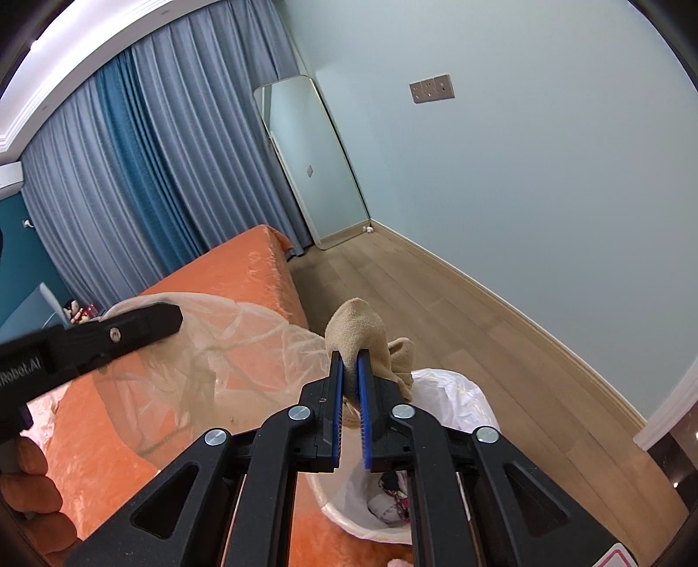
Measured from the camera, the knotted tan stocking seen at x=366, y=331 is 0.12 m away.
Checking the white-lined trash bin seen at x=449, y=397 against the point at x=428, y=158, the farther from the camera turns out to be the point at x=428, y=158.
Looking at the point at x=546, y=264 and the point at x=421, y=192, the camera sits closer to the point at x=546, y=264.
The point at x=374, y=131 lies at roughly 1.34 m from the camera.
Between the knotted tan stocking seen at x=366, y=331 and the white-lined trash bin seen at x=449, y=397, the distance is 0.29 m.
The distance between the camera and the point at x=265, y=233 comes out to 1.37 m.
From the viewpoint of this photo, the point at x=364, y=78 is 1.10 m away.
